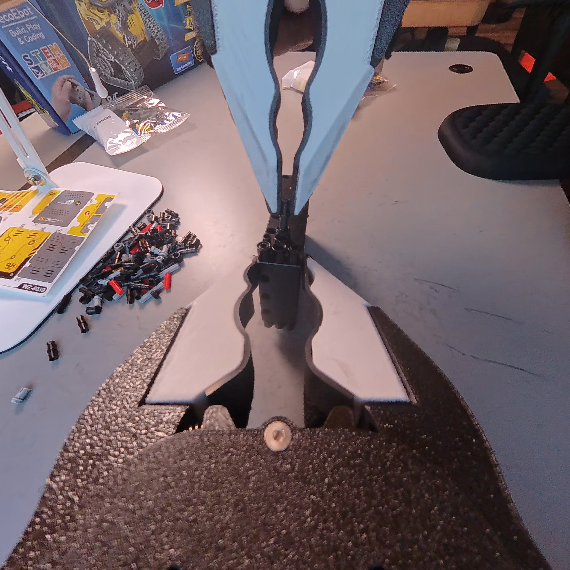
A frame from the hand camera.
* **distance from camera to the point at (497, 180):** 25.3 cm.
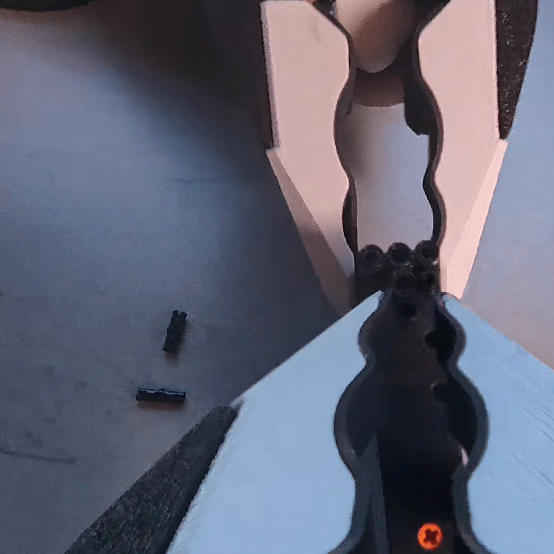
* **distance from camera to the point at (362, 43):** 20.1 cm.
